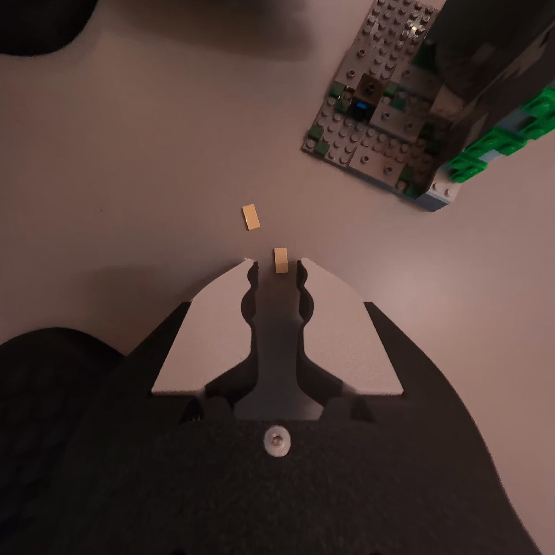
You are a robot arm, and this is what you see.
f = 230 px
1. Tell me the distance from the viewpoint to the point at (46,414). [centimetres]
Approximately 12.7cm.
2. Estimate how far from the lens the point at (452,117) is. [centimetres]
Maybe 15.0cm.
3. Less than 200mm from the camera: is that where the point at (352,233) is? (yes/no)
yes
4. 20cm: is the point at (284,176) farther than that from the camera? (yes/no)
no
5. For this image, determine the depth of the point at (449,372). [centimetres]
Close to 14.7cm.
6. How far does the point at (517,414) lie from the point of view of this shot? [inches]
5.7in or so.
